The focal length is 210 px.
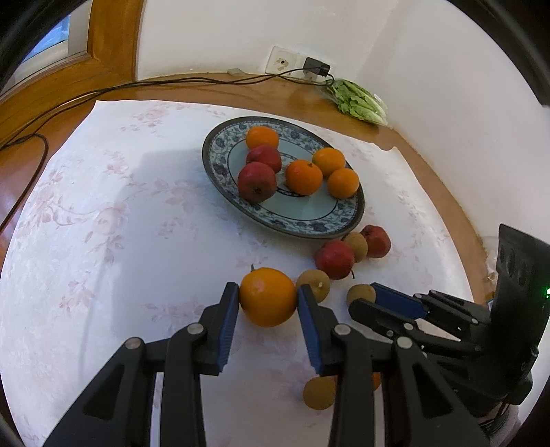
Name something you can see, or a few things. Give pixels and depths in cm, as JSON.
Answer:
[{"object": "blue-patterned plate", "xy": [220, 169], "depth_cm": 18.0}, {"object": "brown fruit", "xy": [319, 392], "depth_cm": 10.1}, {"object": "white floral tablecloth", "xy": [137, 224], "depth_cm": 13.9}, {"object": "round orange", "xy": [267, 296], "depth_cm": 11.0}]

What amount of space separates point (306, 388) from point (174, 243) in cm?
13.4

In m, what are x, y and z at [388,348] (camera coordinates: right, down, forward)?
(0.051, 0.047, 0.068)

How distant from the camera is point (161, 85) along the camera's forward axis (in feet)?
0.96

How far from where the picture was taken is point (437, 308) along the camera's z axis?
124 millimetres

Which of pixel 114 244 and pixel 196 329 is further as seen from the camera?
pixel 114 244

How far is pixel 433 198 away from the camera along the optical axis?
1.254ft

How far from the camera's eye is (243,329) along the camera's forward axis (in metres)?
0.13

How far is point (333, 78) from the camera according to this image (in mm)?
433

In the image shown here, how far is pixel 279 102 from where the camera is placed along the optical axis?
0.36 meters

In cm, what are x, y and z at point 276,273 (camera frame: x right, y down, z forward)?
(0.6, 2.2, 12.0)

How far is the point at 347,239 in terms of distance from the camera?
0.564ft

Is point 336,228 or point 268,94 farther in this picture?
point 268,94

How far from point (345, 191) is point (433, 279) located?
0.602 feet

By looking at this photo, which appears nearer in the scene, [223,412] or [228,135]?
[223,412]

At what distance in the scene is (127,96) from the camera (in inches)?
9.71

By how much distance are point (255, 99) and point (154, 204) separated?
30.0 centimetres

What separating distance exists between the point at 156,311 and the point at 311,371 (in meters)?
0.11
